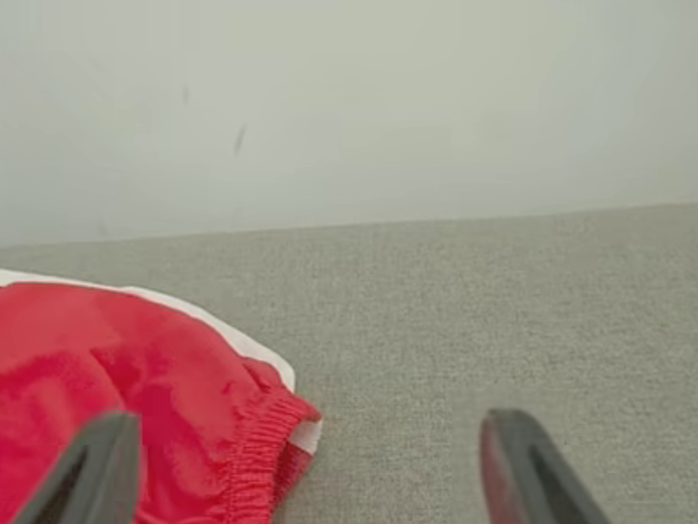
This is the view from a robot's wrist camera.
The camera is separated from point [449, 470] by 12 in.
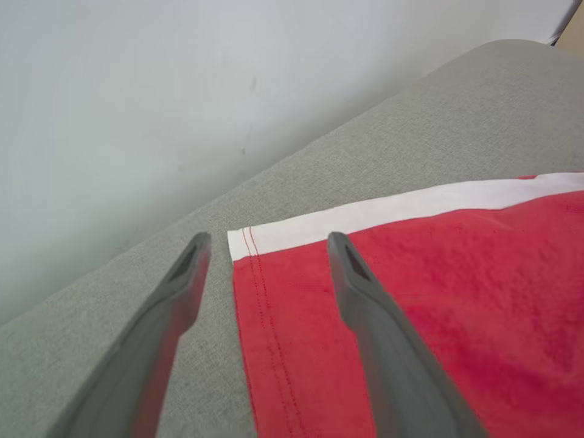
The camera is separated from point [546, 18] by 29 in.
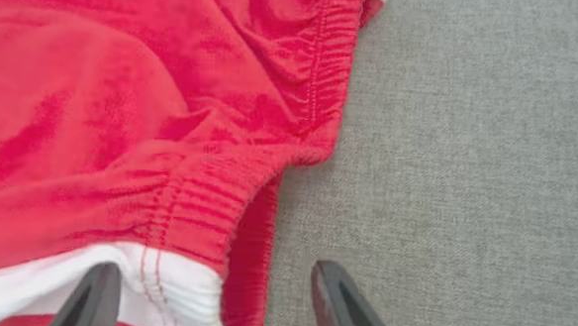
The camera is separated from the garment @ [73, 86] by 7 in.
